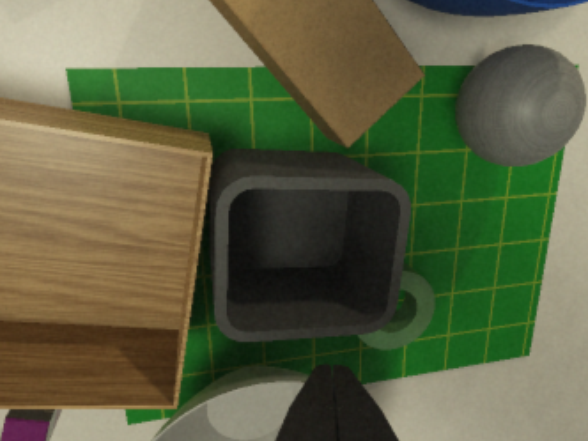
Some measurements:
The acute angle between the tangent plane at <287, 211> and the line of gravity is 90 deg.
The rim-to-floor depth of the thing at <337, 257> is 0.073 metres.
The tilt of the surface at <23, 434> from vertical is 90 deg.
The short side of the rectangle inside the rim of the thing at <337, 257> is 0.068 metres.
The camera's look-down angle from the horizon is 69 deg.
